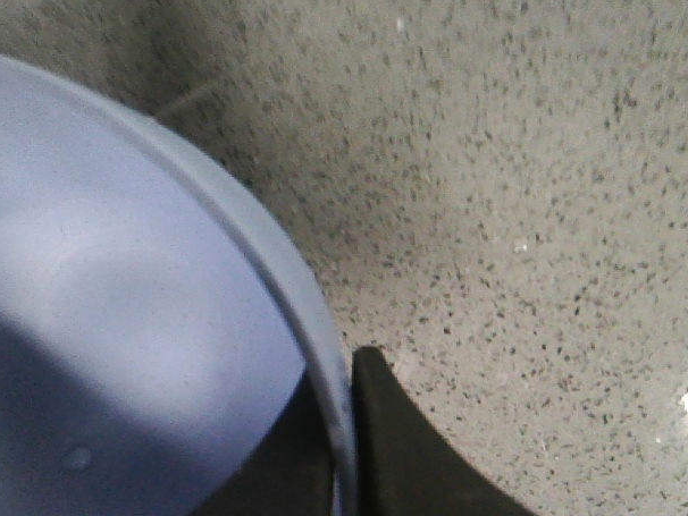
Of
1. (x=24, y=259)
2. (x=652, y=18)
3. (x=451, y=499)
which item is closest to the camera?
(x=451, y=499)

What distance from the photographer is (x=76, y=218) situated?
151 mm

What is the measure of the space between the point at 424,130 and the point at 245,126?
0.067 m

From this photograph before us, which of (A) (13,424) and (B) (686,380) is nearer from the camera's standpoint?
(A) (13,424)

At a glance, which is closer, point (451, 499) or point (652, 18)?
point (451, 499)

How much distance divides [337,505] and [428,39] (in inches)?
6.49

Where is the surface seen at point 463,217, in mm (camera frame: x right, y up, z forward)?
(43, 15, 197)

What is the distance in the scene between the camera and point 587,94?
18.8 centimetres

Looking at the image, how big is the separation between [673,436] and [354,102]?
157 millimetres

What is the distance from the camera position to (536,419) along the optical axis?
7.63 inches

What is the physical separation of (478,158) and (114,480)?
152 mm

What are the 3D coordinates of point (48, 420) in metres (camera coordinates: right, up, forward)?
(-0.085, -0.046, 0.163)

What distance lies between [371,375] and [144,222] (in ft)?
0.261

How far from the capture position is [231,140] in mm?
209

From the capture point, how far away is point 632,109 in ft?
0.608

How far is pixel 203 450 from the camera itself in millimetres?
154

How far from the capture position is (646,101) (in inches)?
7.26

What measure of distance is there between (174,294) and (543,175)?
5.02 inches

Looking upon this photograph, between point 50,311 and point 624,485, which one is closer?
point 50,311

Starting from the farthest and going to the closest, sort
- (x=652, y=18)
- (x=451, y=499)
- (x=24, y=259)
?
(x=652, y=18) > (x=24, y=259) > (x=451, y=499)

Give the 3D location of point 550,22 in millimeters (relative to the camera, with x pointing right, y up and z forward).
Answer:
(71, 81, 190)

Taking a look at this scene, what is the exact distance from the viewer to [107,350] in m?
0.162

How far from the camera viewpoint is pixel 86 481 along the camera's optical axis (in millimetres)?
158
